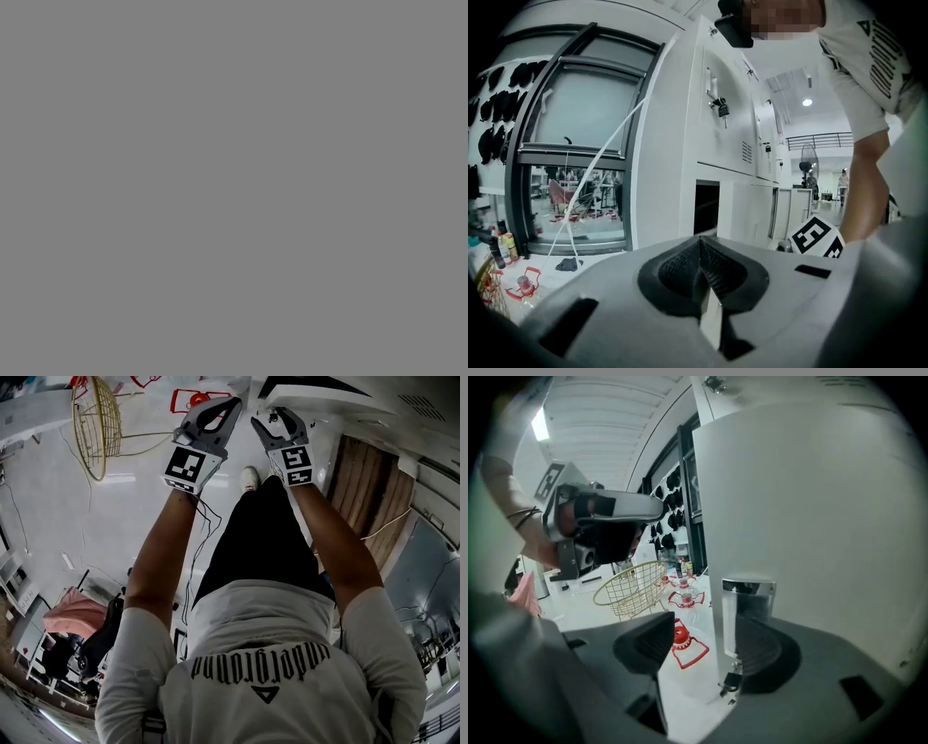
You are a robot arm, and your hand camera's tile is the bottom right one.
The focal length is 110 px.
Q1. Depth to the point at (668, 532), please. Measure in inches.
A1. 75.3 in

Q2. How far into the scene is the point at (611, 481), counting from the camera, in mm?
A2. 2258 mm

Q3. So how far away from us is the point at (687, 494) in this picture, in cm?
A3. 121.5 cm

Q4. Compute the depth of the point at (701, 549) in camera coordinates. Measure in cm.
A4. 145.6 cm

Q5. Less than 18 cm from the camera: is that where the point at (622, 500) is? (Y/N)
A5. Y

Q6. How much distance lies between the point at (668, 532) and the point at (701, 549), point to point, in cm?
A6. 82.2 cm

